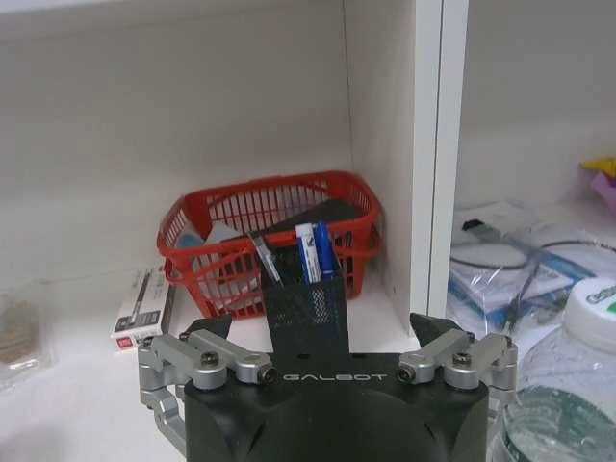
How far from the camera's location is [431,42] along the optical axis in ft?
0.87

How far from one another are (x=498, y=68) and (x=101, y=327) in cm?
62.9

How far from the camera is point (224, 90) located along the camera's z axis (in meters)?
0.49

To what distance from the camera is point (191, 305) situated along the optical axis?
1.611 feet

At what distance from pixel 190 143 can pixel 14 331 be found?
320 mm

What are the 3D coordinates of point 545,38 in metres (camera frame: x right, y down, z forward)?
(0.325, -0.263, 0.499)

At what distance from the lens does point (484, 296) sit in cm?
38.1

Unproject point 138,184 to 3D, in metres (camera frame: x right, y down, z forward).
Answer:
(-0.233, -0.071, 0.530)

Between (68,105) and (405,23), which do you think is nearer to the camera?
(405,23)

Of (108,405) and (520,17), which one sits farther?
(520,17)

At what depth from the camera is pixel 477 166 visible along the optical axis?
57.8 cm

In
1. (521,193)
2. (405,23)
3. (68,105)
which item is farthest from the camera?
(521,193)

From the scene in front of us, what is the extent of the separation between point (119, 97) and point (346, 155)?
31.0cm

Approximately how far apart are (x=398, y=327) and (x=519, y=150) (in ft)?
1.19

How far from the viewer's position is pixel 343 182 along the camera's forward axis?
0.53 m

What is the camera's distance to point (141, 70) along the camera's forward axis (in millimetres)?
464

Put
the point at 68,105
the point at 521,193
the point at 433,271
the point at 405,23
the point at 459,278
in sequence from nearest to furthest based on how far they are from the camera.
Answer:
1. the point at 405,23
2. the point at 433,271
3. the point at 459,278
4. the point at 68,105
5. the point at 521,193

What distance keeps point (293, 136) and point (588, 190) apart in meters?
0.50

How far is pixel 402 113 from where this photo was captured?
1.032ft

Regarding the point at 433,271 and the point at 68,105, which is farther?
the point at 68,105

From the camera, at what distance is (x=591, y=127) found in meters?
0.57

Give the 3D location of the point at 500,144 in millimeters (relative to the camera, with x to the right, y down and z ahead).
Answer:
(299, -136, 565)

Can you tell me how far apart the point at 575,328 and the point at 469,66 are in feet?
1.43
